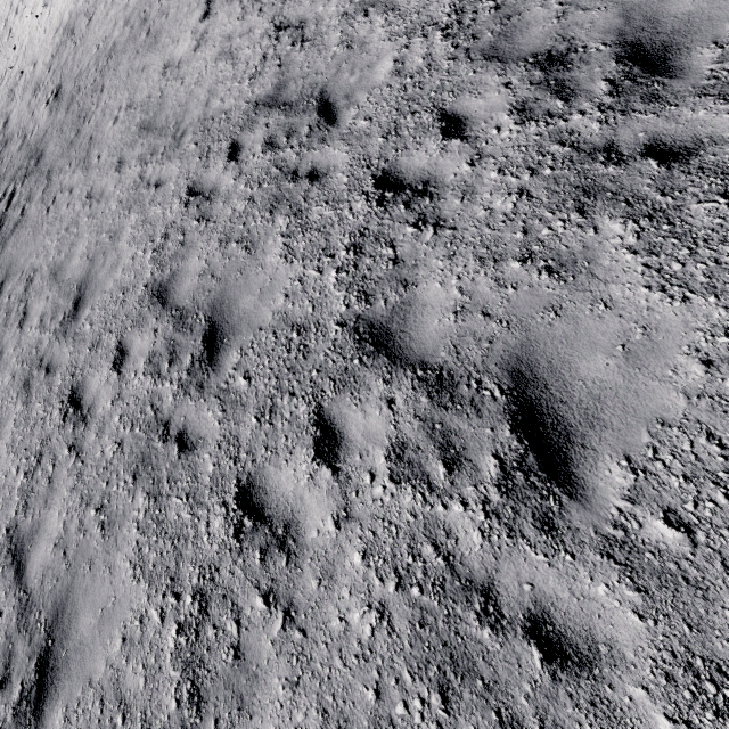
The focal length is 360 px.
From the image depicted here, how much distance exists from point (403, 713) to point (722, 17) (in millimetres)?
6747

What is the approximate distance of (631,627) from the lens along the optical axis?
227cm

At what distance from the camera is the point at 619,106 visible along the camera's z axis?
366 cm

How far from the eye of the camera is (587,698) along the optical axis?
2.24 meters

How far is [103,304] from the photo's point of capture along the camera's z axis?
6.58 m

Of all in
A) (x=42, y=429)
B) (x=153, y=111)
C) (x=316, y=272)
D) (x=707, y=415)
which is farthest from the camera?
(x=153, y=111)

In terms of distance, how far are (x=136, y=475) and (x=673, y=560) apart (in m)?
5.36

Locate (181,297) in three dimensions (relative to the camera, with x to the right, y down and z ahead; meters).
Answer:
(-2.83, -1.03, 5.63)

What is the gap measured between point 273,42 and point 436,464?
29.5 feet

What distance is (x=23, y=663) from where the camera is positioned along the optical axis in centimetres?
423

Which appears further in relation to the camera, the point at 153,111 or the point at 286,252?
the point at 153,111

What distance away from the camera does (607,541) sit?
8.11ft

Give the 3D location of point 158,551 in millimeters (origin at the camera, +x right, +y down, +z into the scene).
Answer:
(-2263, 2062, 4012)

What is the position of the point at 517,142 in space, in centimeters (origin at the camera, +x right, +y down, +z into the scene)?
(169, -245, 403)

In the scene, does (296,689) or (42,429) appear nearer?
(296,689)

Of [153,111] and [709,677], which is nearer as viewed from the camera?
[709,677]

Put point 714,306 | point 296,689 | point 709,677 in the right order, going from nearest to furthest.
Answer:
point 709,677 < point 714,306 < point 296,689

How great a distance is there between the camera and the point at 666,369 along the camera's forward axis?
8.83ft

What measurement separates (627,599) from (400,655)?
1612mm

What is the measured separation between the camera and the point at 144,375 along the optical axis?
17.4 feet

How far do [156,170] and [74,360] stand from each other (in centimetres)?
432

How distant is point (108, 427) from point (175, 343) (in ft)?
4.96

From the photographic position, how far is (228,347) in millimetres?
4777
